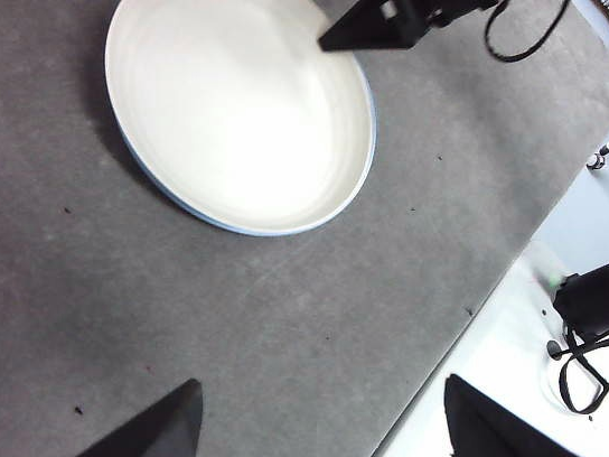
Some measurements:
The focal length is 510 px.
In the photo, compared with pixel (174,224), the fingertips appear lower.
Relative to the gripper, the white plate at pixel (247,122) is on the left.
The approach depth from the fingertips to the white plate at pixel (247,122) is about 0.32 m.
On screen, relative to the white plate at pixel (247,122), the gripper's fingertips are lower.
